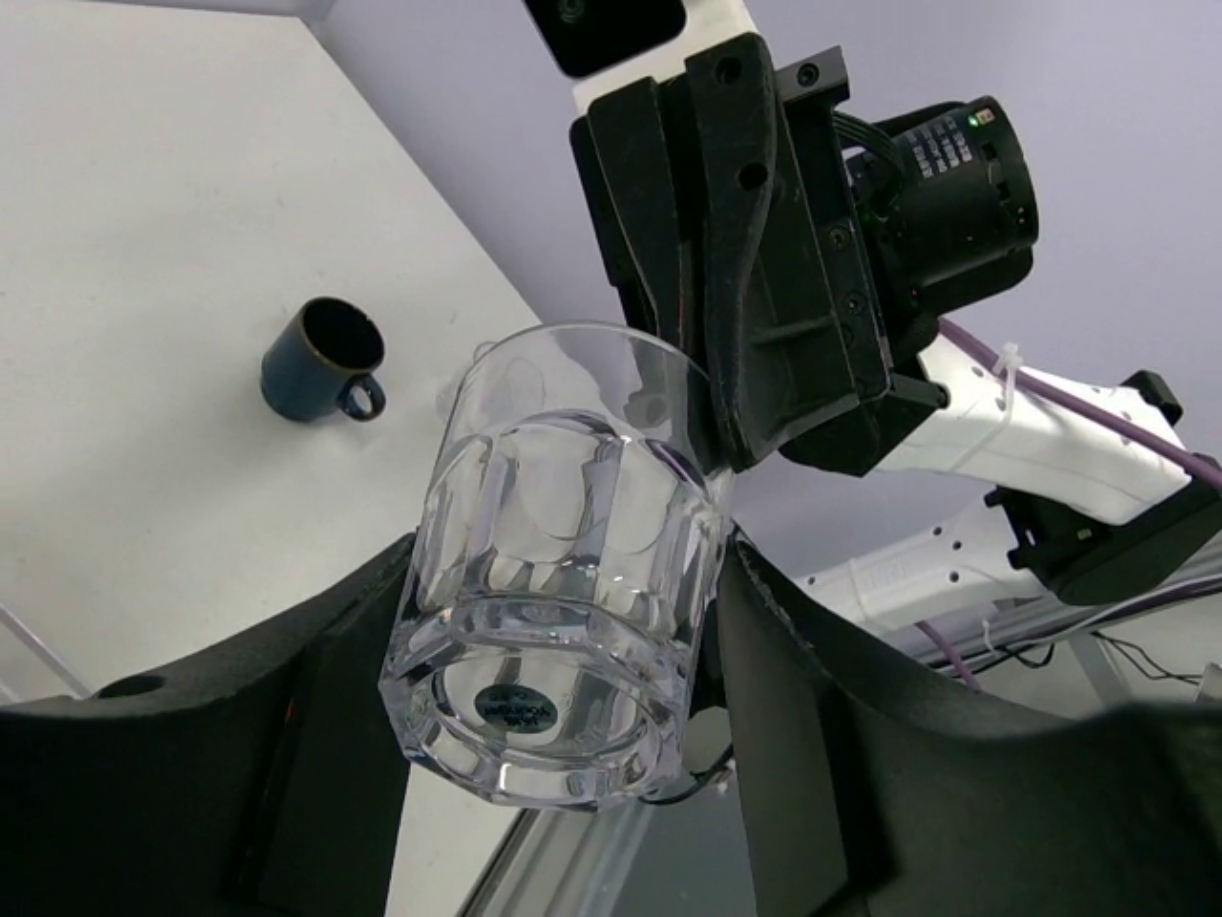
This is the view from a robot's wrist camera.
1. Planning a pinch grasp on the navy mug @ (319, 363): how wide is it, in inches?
3.2in.
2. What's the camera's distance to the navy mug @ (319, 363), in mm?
493mm.
